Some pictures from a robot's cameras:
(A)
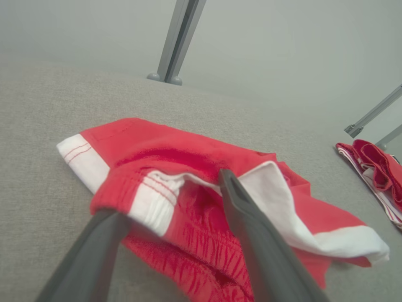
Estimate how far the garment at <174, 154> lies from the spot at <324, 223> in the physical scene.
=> 11.9cm.
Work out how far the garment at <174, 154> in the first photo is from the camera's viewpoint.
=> 10.0cm.
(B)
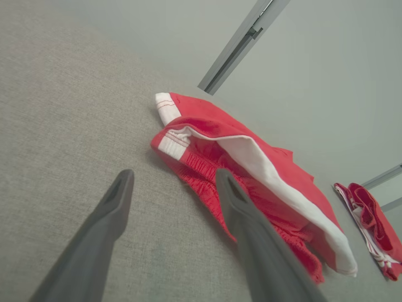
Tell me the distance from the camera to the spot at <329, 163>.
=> 103.7cm.
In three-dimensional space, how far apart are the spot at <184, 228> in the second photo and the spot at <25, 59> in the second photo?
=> 21.8cm.
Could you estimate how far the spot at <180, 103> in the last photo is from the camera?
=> 24.8cm.
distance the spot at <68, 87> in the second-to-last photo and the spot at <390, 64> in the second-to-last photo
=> 112.3cm.
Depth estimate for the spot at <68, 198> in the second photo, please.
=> 13.1cm.
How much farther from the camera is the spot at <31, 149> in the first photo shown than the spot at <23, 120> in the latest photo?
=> 2.3cm.
